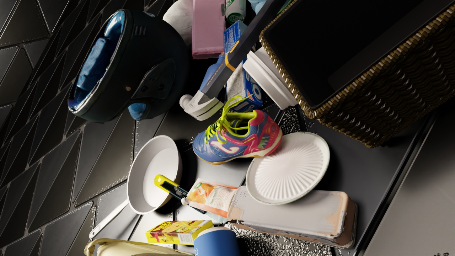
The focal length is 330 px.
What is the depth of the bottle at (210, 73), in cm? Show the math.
Opposite edges: (224, 55), (199, 89)
Real size ~ 10.3 cm
Size in pixels = sqrt((224 - 199)**2 + (89 - 55)**2) = 42 px
Depth = focal length * real size / size in pixels = 330 * 10.3 / 42 = 80.9 cm
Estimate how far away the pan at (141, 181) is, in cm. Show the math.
Opposite edges: (153, 137), (92, 239)
Real size ~ 30.5 cm
Size in pixels = sqrt((153 - 92)**2 + (239 - 137)**2) = 119 px
Depth = focal length * real size / size in pixels = 330 * 30.5 / 119 = 84.6 cm
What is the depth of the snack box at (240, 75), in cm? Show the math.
Opposite edges: (230, 26), (249, 112)
Real size ~ 19.9 cm
Size in pixels = sqrt((249 - 230)**2 + (112 - 26)**2) = 88 px
Depth = focal length * real size / size in pixels = 330 * 19.9 / 88 = 74.6 cm
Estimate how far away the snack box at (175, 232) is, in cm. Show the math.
Opposite edges: (151, 228), (212, 227)
Real size ~ 12.5 cm
Size in pixels = sqrt((212 - 151)**2 + (228 - 227)**2) = 61 px
Depth = focal length * real size / size in pixels = 330 * 12.5 / 61 = 67.6 cm
